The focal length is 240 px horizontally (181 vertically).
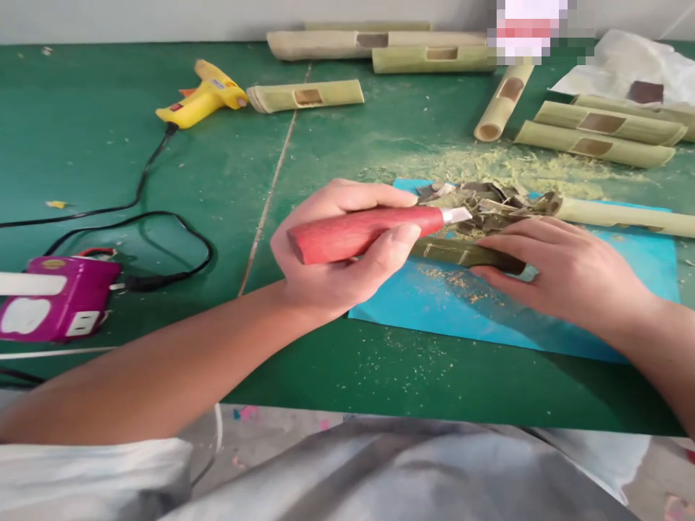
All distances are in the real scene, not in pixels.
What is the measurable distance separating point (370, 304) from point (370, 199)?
0.463ft

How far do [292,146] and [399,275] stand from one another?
25.2cm

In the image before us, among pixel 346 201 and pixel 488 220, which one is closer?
pixel 346 201

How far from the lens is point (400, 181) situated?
0.26 meters

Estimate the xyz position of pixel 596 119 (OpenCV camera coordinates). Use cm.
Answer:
(26.5, -20.3, 19.7)

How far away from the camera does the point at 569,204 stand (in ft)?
0.59

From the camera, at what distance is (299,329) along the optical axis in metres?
0.19

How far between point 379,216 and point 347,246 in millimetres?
28

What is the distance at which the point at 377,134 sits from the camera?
29.3 centimetres

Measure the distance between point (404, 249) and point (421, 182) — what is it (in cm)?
18.2

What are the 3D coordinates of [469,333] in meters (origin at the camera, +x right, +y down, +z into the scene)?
(0.109, 0.088, 0.195)

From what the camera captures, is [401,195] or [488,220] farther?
[488,220]

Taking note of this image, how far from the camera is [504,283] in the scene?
0.17 m

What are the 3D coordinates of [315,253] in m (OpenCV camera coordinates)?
(-0.014, -0.004, 0.117)

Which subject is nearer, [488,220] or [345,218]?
[345,218]

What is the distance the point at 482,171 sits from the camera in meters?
0.24

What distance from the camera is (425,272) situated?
0.22 m

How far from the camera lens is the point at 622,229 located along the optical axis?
182 mm

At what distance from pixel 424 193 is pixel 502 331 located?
0.659 ft

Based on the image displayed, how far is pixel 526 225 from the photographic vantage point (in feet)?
0.52
